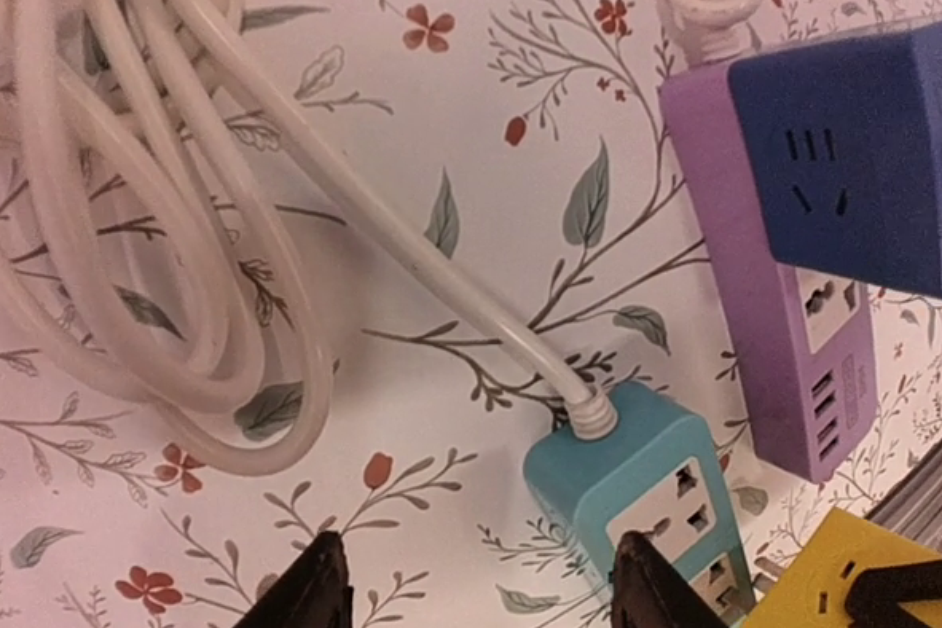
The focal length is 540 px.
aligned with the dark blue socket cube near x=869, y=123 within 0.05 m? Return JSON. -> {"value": false}
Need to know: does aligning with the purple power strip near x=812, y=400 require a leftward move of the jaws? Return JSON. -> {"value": false}
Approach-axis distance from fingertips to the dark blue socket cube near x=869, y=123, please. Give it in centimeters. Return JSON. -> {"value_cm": 3.5}
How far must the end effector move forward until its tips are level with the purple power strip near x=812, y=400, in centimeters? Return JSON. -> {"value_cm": 6.6}
